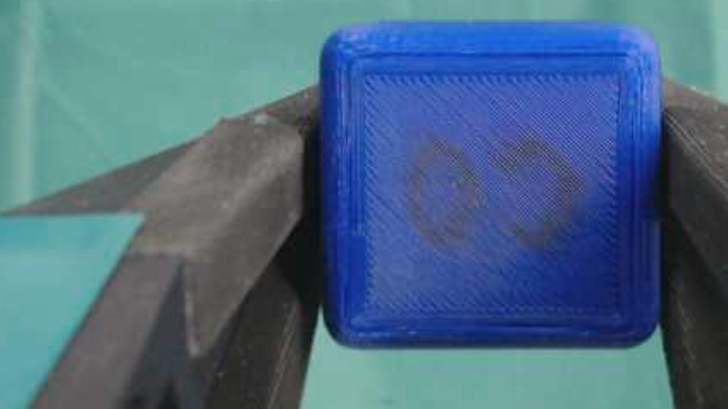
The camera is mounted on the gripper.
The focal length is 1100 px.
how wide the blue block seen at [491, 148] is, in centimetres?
It measures about 4.1 cm.

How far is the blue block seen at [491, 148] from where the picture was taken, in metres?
That's 0.136 m.

